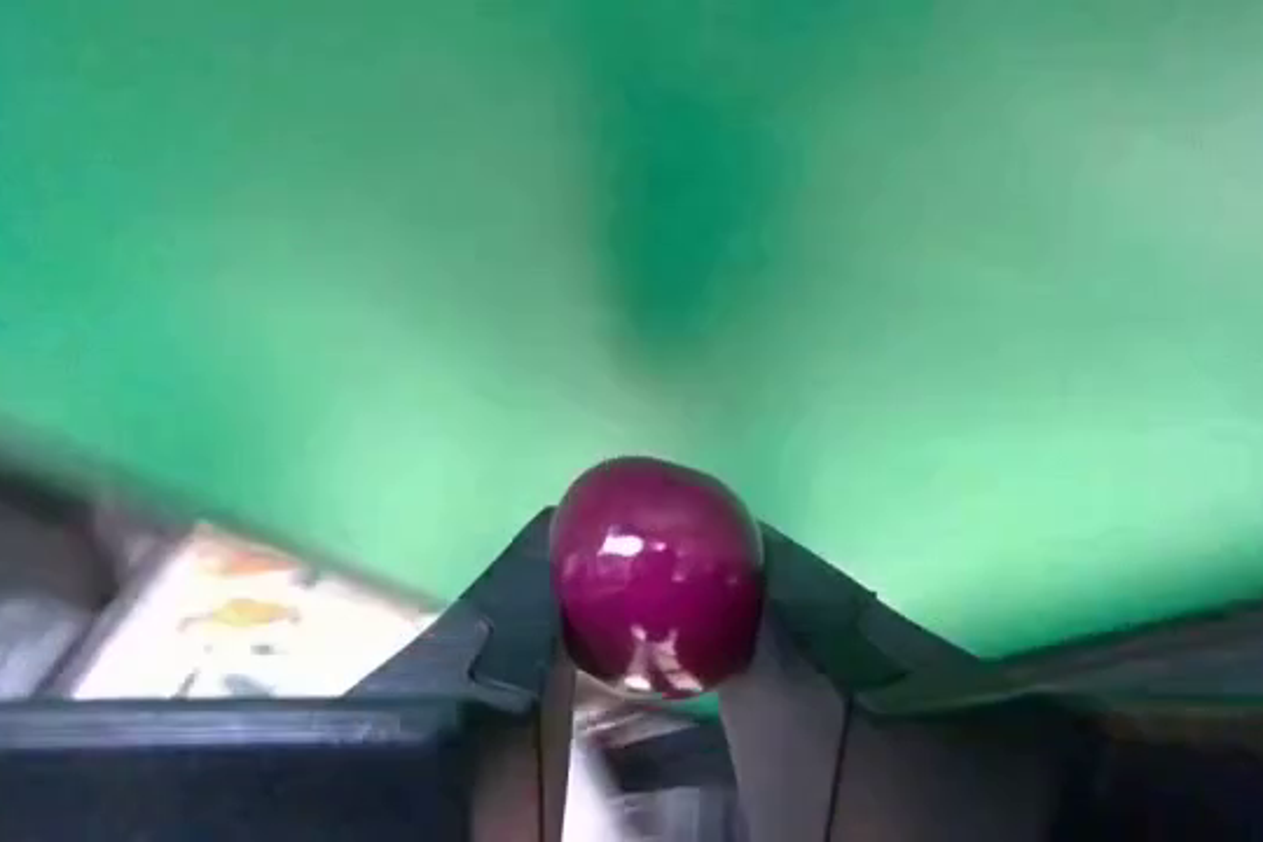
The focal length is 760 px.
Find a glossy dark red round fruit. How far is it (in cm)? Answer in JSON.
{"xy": [656, 588], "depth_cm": 7.8}
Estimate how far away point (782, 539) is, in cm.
9.3
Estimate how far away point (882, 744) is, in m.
0.06
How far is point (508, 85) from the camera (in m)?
0.10
